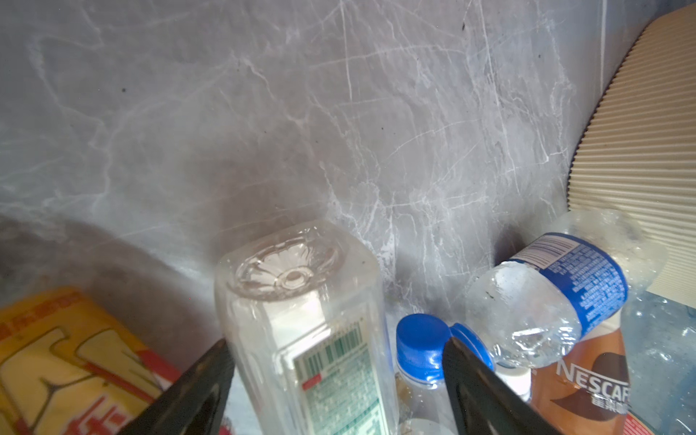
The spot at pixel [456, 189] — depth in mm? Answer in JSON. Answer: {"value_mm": 167}
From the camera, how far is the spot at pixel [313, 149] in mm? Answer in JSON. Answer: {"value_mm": 131}
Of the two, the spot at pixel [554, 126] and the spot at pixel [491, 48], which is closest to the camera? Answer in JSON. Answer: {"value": "spot at pixel [491, 48]"}
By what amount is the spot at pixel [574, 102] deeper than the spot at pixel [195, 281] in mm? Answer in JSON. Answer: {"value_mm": 68}
